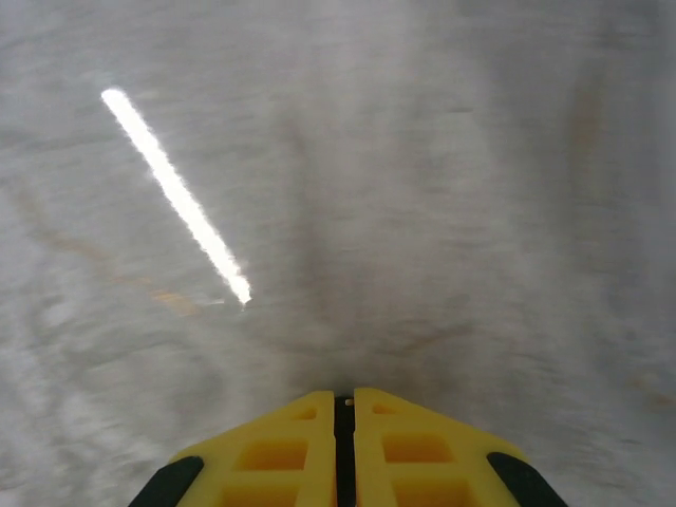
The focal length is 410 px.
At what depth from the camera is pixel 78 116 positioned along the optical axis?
3.28 inches

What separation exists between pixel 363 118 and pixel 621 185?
5.4cm

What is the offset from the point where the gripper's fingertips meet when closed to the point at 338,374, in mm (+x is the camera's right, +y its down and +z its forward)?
(-1, -8, 1)

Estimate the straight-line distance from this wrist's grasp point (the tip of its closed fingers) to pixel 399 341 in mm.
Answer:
20

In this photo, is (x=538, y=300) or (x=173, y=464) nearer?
(x=173, y=464)

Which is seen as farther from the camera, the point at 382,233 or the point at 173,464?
the point at 382,233

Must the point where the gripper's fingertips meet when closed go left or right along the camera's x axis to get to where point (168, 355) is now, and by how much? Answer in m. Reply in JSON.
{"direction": "left", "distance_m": 0.041}

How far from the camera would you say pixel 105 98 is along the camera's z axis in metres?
0.082

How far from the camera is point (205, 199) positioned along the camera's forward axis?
8.6 cm

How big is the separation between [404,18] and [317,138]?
0.027 m

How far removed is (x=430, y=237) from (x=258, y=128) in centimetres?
4.2

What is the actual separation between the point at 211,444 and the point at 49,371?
0.185 feet

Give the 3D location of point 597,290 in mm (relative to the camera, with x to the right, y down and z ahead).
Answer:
(55, 8, 88)

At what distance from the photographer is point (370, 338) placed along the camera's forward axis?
0.303ft

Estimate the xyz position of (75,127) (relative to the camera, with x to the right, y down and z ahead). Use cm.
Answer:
(-5.4, -2.6, 8.4)

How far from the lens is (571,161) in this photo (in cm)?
8.2

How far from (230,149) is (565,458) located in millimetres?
104

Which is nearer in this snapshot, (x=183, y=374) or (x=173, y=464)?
(x=173, y=464)

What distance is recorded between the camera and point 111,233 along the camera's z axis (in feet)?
0.292

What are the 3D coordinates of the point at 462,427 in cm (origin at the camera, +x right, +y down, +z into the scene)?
(2.1, 3.0, 7.1)

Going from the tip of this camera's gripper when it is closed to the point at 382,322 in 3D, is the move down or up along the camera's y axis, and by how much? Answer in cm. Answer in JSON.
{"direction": "up", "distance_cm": 2.0}

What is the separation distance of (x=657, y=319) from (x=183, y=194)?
105mm

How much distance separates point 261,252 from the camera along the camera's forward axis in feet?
0.291

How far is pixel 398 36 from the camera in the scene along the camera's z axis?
3.05 inches

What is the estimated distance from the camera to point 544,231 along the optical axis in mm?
85
